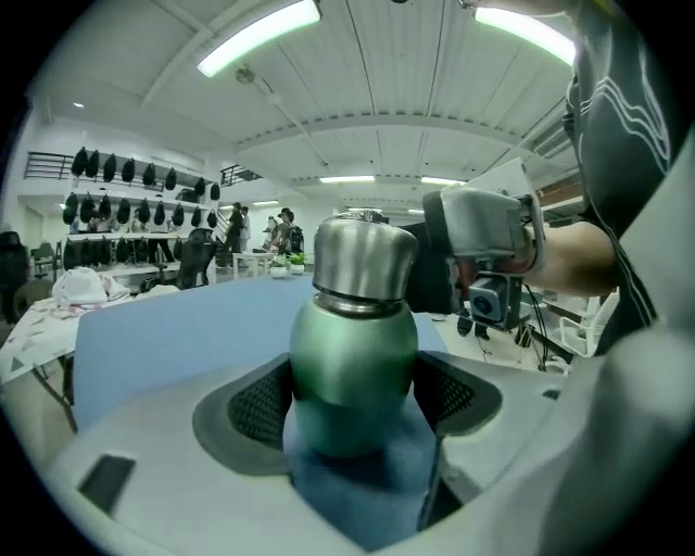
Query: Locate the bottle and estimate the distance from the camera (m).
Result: (352, 370), 0.07 meters
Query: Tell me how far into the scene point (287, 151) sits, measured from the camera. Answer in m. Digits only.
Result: 2.77
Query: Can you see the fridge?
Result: no
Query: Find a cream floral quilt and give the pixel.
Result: not in the image
